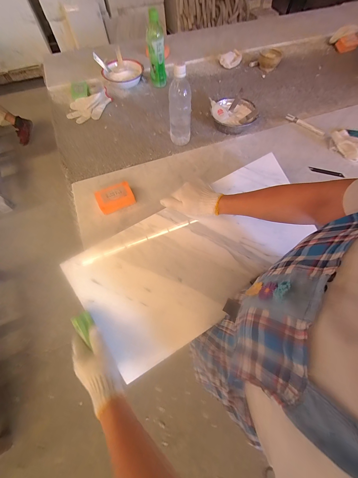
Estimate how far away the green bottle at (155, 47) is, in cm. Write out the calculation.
Opposite edges: (152, 6), (157, 87)
Real size ≈ 30.2 cm
Size in pixels = √((157 - 152)² + (87 - 6)²) = 81 px
Focal length ≈ 190 px
Distance = focal length × real size / size in pixels = 190 × 30.2 / 81 = 70.8 cm
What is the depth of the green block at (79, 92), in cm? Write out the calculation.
Opposite edges: (70, 92), (89, 89)
Real size ≈ 7.5 cm
Size in pixels = √((89 - 70)² + (92 - 89)²) = 19 px
Distance = focal length × real size / size in pixels = 190 × 7.5 / 19 = 75.0 cm
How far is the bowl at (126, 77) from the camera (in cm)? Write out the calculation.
Opposite edges: (101, 72), (143, 72)
Real size ≈ 17.8 cm
Size in pixels = 143 - 101 = 42 px
Distance = focal length × real size / size in pixels = 190 × 17.8 / 42 = 80.5 cm
